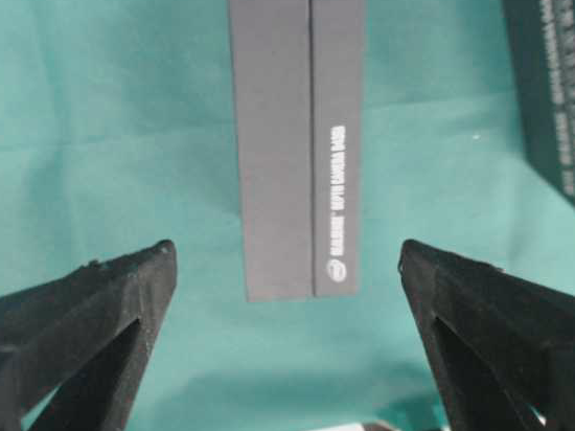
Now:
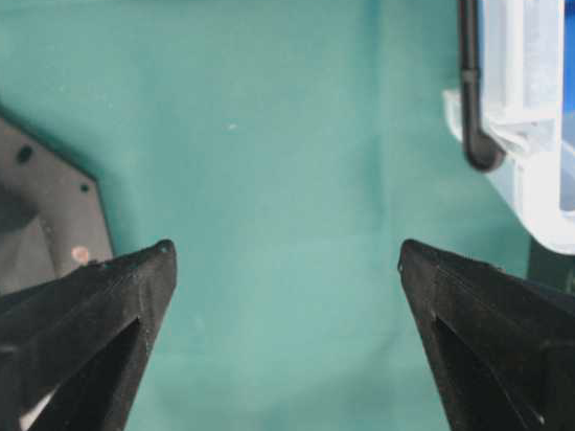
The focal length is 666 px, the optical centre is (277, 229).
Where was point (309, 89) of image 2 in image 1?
out of view
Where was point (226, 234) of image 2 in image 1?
out of view
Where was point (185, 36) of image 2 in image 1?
out of view
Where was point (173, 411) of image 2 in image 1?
out of view
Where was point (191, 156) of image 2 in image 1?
out of view
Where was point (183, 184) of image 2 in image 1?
out of view
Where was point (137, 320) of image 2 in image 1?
on the gripper
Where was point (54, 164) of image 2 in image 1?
out of view
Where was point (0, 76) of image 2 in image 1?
out of view
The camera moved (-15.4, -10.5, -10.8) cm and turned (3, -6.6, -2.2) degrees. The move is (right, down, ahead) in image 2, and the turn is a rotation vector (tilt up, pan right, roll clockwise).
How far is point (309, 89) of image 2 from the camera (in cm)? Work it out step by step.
Match in image 1: out of view, so can't triangulate
Depth by eye ≈ 39.8 cm
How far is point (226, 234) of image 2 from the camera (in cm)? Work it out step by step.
Match in image 1: out of view, so can't triangulate
Depth by eye ≈ 43.8 cm
